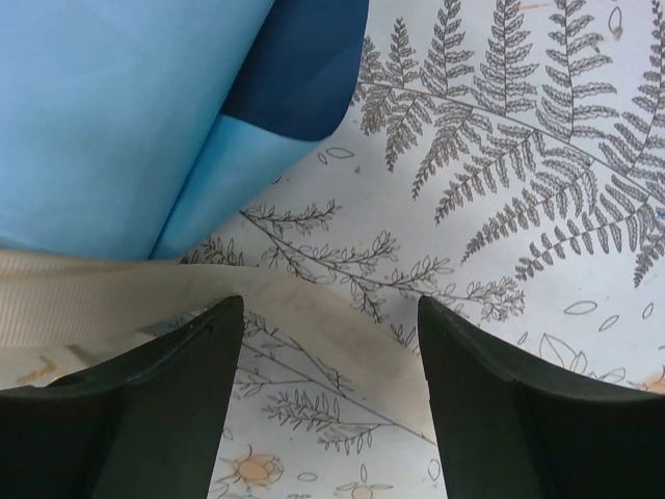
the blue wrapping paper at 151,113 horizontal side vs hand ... left
